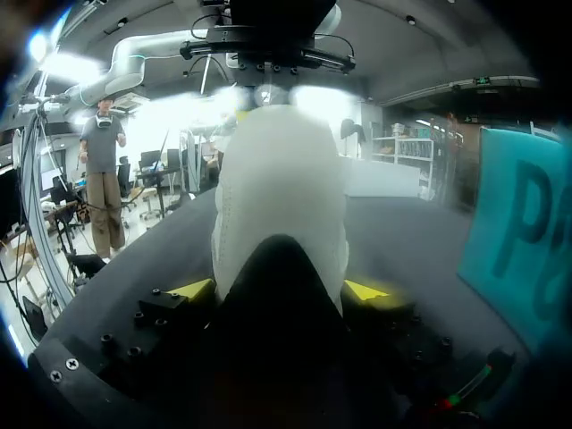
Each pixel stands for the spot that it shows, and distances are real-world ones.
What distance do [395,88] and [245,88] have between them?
4.61m

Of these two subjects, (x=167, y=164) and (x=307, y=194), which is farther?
(x=167, y=164)

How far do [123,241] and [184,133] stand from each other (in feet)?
4.49

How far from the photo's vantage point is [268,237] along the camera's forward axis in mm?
81

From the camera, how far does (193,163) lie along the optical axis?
6.543 ft

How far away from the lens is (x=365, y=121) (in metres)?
4.17

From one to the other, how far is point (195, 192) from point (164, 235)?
215.1 centimetres

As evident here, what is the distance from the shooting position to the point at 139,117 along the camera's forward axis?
344.8cm

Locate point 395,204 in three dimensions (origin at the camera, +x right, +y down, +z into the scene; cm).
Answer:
(28.7, -3.2, 40.6)

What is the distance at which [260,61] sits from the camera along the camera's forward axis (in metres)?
0.12

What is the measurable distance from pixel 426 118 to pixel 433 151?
73.54 inches

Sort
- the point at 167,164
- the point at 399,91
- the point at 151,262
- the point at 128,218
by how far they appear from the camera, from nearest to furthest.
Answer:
the point at 151,262, the point at 167,164, the point at 128,218, the point at 399,91

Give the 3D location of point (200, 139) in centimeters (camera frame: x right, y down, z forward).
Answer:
(-90.3, -87.8, 189.0)

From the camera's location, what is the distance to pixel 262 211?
8.1 cm

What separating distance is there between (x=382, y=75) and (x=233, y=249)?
4.78m

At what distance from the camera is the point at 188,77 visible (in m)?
3.29

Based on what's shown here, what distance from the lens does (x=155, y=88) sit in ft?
10.64

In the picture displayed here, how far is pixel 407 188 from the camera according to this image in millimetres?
495

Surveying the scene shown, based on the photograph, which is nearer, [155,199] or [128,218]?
[128,218]

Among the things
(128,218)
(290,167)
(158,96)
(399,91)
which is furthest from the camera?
(158,96)

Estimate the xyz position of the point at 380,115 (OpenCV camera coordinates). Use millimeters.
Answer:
(2668, -2694, 3977)

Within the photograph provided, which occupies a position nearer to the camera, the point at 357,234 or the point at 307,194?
the point at 307,194
